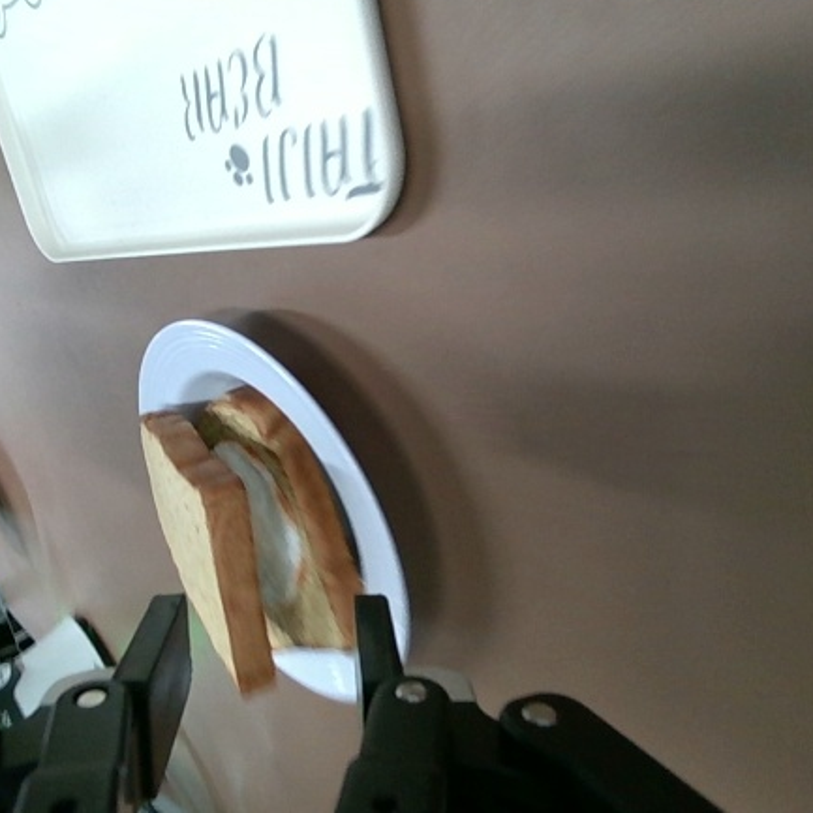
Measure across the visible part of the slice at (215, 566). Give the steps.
Physical span ≈ 13.7 cm
Edge pixels: (182, 418), (243, 691)
Span in the image = sqrt((243 - 182)^2 + (691 - 418)^2) = 280 px
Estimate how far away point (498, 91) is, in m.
0.229
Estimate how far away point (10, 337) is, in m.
0.738
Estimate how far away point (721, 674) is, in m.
0.243
